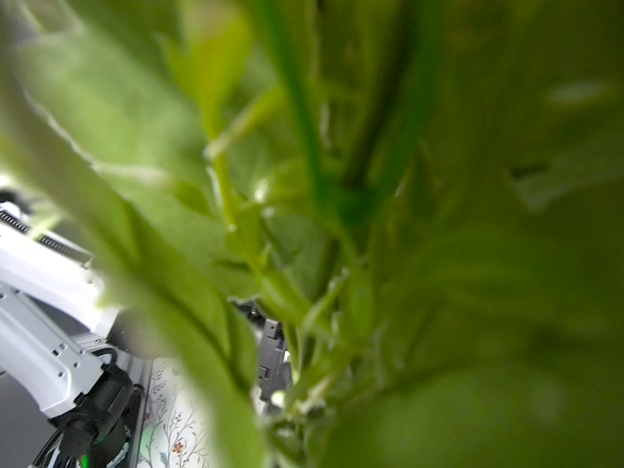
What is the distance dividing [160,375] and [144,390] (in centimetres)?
3.7

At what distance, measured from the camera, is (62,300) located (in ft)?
0.912

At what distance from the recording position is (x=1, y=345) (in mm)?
314

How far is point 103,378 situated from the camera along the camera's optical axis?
378 mm

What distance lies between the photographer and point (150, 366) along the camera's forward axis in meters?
0.569

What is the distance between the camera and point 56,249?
276 millimetres

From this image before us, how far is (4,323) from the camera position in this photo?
306 mm

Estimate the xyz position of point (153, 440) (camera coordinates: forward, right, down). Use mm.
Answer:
(445, -270, 330)

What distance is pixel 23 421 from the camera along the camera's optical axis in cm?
45.6

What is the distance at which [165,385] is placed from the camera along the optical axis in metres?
0.533

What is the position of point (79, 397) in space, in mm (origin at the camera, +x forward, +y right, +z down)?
(346, -312, 206)

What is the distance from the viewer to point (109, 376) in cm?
38.2

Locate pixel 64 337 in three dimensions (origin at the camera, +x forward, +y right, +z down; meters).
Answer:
(0.349, -0.337, 0.132)
